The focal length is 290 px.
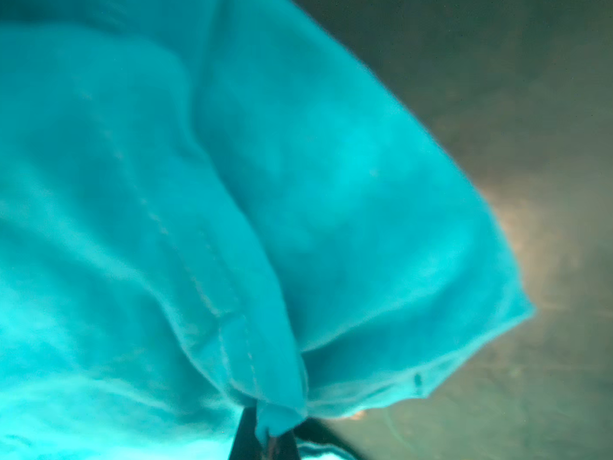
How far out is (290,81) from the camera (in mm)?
62

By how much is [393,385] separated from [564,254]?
0.176 feet

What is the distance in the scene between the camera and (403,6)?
0.200ft

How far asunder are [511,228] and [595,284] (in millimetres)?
24

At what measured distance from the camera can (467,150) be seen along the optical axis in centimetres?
7.0

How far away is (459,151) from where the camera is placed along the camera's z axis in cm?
7.0

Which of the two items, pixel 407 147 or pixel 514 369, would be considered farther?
pixel 514 369

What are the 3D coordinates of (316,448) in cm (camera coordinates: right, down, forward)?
(0.3, 7.8, 11.2)

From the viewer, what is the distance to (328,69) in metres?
0.06

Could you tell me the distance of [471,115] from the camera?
0.07 metres

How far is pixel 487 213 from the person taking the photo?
0.07 m

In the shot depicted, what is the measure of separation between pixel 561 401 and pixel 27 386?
16.0 centimetres

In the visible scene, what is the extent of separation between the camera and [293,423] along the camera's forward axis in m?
0.08

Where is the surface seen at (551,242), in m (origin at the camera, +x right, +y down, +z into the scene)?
(0.056, 0.003, 0.077)

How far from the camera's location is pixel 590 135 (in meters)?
0.07

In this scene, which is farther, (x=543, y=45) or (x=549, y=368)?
(x=549, y=368)

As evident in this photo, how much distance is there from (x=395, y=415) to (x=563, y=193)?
7.8 cm

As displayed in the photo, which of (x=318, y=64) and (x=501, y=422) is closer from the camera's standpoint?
(x=318, y=64)

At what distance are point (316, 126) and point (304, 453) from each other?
11.1cm

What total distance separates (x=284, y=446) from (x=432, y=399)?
0.05 metres

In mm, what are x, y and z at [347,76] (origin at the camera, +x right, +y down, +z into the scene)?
(8, -30, 63)
